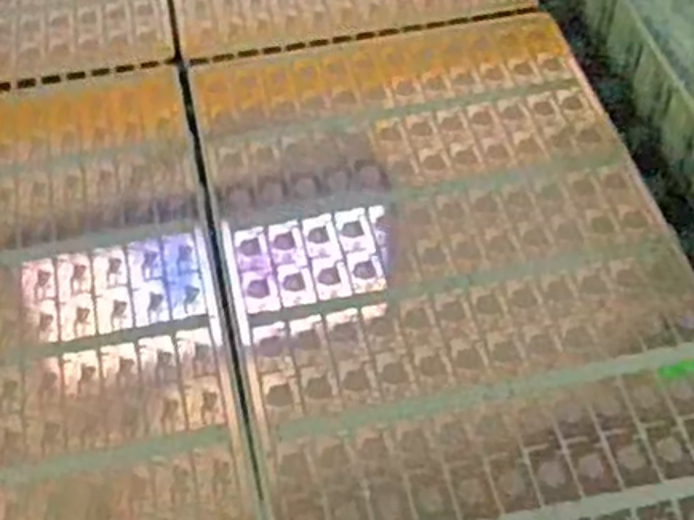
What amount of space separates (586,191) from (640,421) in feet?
0.625

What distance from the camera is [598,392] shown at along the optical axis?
610 millimetres

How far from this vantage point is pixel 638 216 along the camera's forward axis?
2.316 feet

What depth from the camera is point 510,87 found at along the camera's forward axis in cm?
79.6

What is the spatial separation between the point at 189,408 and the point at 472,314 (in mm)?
194

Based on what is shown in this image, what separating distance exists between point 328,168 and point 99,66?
230 mm

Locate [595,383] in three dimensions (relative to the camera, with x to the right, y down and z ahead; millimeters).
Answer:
(155, 77, 614)

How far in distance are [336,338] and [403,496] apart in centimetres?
11.9

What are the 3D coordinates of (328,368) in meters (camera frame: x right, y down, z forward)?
(-0.012, 0.069, 0.622)

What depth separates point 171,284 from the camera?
0.671 meters

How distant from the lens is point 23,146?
2.464 ft

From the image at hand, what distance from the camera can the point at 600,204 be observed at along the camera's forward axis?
2.331 ft

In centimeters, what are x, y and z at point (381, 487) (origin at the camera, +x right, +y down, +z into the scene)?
(2.0, 13.2, 57.0)

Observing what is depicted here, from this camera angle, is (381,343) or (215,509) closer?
(215,509)

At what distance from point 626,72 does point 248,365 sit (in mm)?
415

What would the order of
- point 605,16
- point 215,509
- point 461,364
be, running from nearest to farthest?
point 215,509
point 461,364
point 605,16

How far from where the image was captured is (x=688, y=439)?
590 mm

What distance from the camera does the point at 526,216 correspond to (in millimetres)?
703

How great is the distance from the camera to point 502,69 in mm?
811

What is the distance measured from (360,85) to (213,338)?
26.6 cm

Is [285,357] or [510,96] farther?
[510,96]

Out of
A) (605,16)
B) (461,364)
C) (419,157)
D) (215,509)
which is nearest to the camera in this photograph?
(215,509)
